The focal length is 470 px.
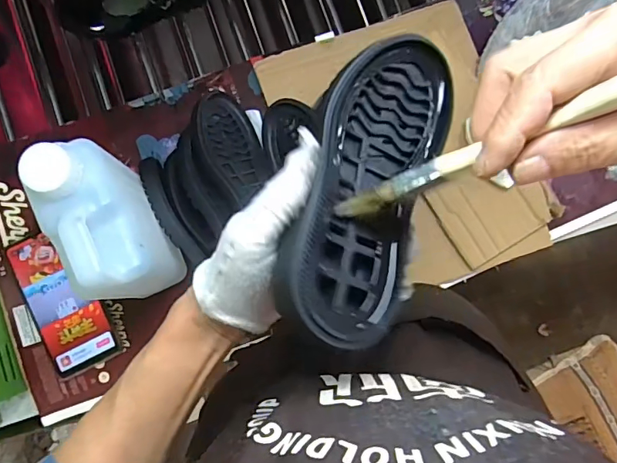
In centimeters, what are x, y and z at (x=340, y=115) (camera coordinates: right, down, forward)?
(1.8, -6.6, 26.7)

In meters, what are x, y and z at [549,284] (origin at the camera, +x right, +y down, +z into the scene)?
(0.690, 0.151, 1.348)

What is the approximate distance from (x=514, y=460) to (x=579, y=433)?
2.097ft

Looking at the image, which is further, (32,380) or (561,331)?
(561,331)

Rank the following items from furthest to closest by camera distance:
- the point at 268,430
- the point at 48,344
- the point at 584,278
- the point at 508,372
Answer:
the point at 584,278, the point at 48,344, the point at 508,372, the point at 268,430

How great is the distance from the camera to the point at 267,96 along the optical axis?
565 millimetres

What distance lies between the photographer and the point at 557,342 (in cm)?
137.6

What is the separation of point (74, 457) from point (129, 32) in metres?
0.537

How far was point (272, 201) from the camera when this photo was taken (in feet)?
0.794

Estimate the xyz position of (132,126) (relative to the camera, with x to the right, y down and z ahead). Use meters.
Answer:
(-0.216, -0.129, 0.577)

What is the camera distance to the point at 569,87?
0.185 m

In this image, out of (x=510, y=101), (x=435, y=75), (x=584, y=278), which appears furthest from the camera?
(x=584, y=278)

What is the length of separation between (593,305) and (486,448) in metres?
1.406

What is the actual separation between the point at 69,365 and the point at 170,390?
0.310 m

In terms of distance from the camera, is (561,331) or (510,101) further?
(561,331)

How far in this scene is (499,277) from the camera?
145.4 cm

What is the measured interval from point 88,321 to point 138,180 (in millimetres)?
180

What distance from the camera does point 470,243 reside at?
0.542 m

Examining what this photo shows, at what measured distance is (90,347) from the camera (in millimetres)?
531

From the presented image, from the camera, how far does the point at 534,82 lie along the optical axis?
187 mm

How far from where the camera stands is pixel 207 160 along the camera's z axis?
0.487 m

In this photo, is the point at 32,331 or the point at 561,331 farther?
the point at 561,331

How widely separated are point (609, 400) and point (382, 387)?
626 millimetres
